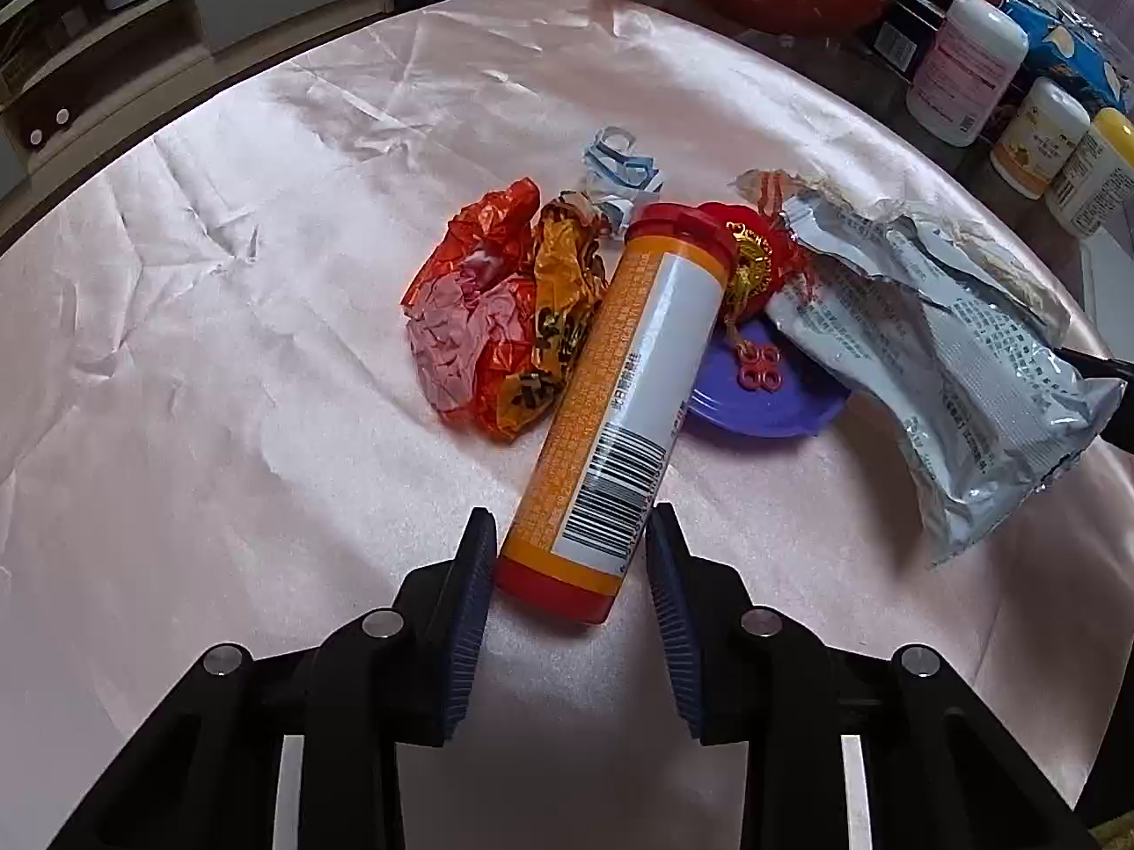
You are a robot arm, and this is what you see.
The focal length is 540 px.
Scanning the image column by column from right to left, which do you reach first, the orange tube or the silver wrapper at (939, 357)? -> The silver wrapper
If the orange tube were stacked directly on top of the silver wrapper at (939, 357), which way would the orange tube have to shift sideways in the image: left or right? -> Right
